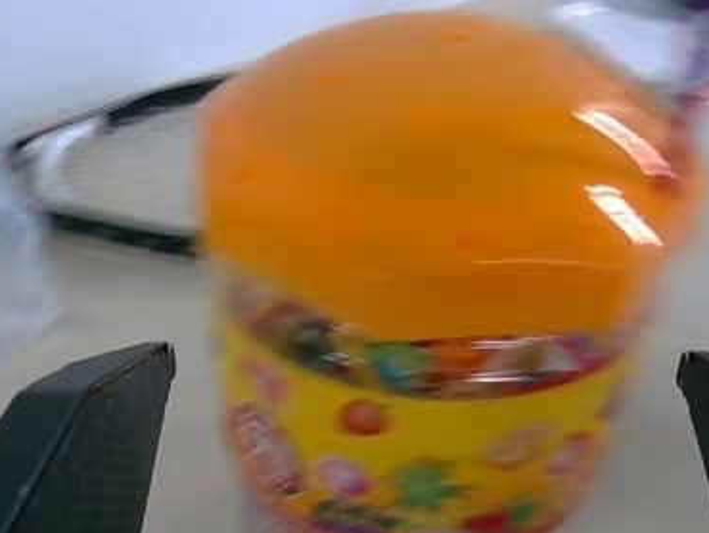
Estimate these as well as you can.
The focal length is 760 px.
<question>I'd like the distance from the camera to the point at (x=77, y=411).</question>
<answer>It's 0.072 m away.</answer>
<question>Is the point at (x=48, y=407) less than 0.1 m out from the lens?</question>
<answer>yes</answer>
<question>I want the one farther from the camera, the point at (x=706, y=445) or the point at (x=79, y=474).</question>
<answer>My answer is the point at (x=706, y=445).</answer>
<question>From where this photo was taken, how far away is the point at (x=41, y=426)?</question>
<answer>The depth is 0.070 m.</answer>
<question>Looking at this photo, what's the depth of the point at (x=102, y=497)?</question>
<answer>Roughly 0.074 m from the viewpoint.</answer>
